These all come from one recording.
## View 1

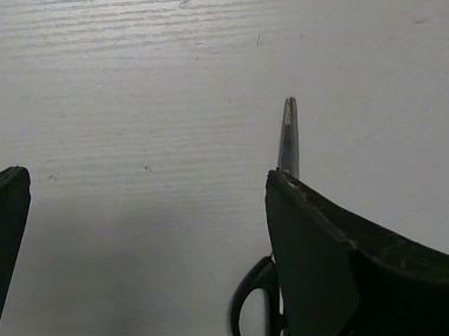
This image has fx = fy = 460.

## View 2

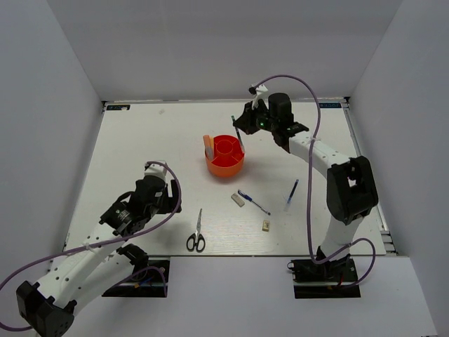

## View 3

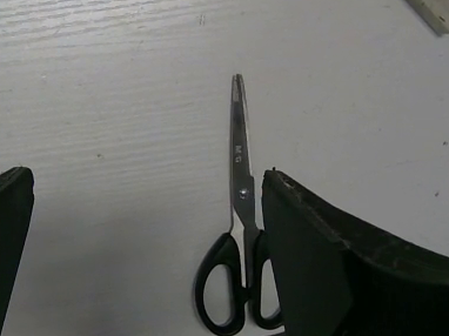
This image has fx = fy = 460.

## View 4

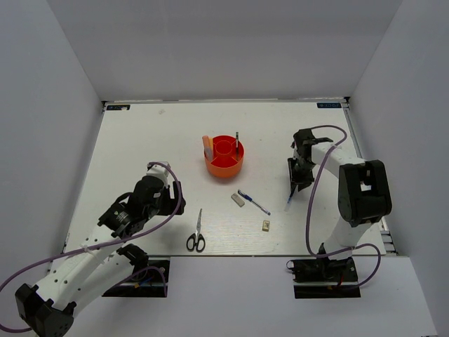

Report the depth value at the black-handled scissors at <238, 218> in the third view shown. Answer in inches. 11.4 inches
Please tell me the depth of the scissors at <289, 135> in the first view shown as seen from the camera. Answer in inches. 11.1 inches
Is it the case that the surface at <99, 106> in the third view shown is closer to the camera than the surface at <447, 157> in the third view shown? yes
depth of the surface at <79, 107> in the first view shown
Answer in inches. 9.8 inches
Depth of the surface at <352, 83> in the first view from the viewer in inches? 11.3 inches
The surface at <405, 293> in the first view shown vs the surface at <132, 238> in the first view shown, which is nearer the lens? the surface at <405, 293> in the first view shown
